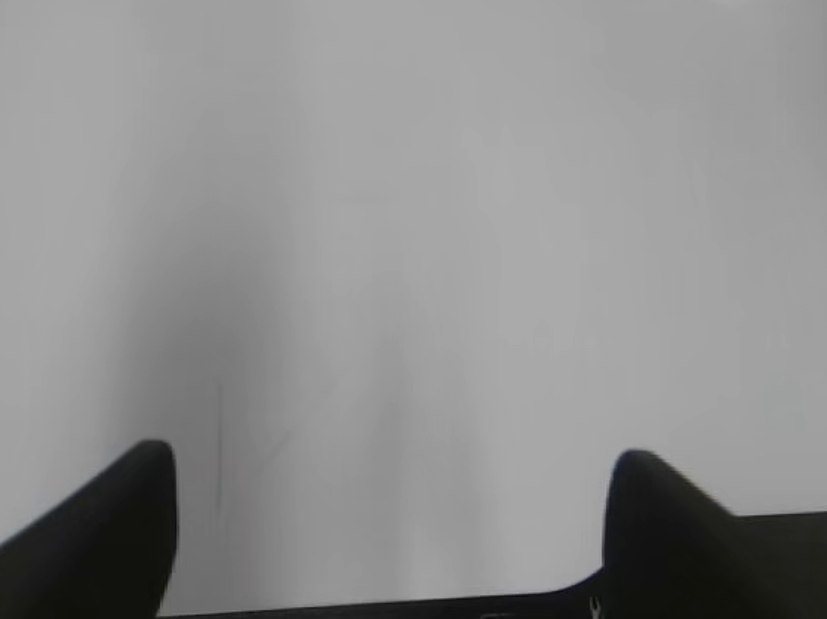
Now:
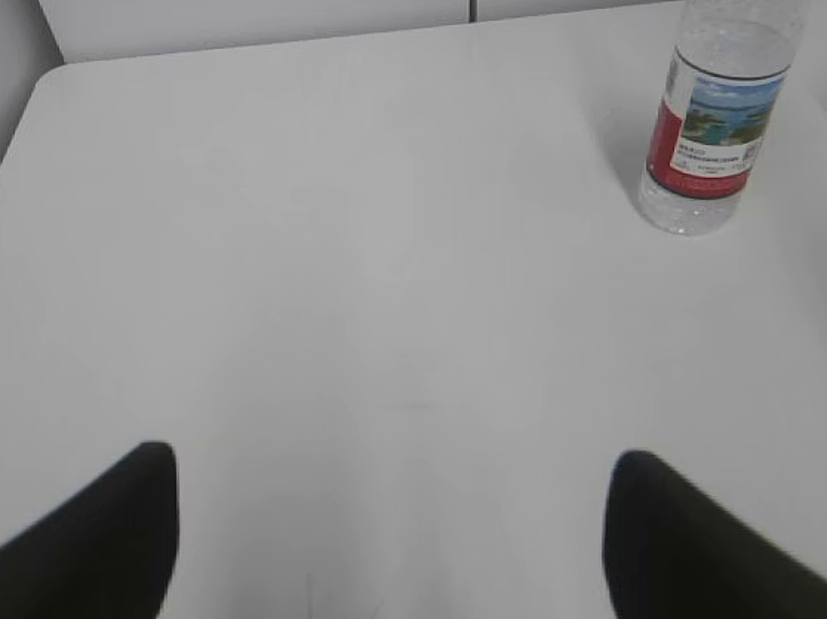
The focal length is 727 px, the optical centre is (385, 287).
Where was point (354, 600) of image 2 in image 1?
[269, 421]
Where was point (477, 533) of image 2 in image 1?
[412, 357]
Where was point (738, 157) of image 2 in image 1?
out of view
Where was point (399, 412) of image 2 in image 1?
[334, 204]
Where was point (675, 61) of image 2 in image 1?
out of view
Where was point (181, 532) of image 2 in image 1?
on the gripper
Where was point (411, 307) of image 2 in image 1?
[359, 63]
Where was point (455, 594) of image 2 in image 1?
[381, 422]
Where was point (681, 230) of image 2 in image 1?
out of view
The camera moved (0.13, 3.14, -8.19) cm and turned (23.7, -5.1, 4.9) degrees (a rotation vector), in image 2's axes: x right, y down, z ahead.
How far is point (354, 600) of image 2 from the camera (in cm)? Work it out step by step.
Same point in image 1: (269, 421)
Lens distortion: small
Without the rotation = (269, 421) rotated by (-23.7, 5.1, -4.9) degrees = (348, 785)
Shift in y = 785 - 600 = 185 px
Pixels from centre = 785 - 287 = 498 px
Depth = (focal length × move down - pixels from centre × move ahead) / shift = (727 × 3.14 - 498 × (-8.19)) / 185 = (2282.78 - (-4078.62)) / 185 = 6361.4 / 185 = 34.4 cm
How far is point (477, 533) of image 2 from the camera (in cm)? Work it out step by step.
Same point in image 1: (412, 357)
Lens distortion: small
Without the rotation = (412, 357) rotated by (-23.7, 5.1, -4.9) degrees = (508, 689)
Shift in y = 689 - 533 = 156 px
Pixels from centre = 689 - 287 = 402 px
Depth = (focal length × move down - pixels from centre × move ahead) / shift = (727 × 3.14 - 402 × (-8.19)) / 156 = (2282.78 - (-3292.38)) / 156 = 5575.16 / 156 = 35.7 cm
